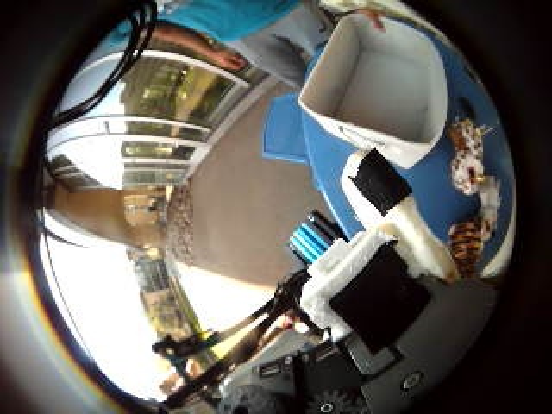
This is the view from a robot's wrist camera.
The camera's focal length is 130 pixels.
- Which one is less deep in the scene, the blue mat at (285, 128) or the tan floor at (232, 216)?
- The blue mat
- Say whether the spot at (216, 247) sits closer to the lens than the spot at (354, 218) does. Reply YES or NO.
- NO
- how about the spot at (171, 150), is it farther than 6 feet from the camera
Reply YES or NO.
- YES
- At what distance from the camera does the spot at (256, 149) appear in feet?
- Around 5.2 feet
- Estimate depth: the spot at (244, 176). Report lengths in feet.
- Around 5.8 feet
- Identify whichever of the spot at (192, 245) and the spot at (257, 140) lies farther from the camera.
- The spot at (192, 245)
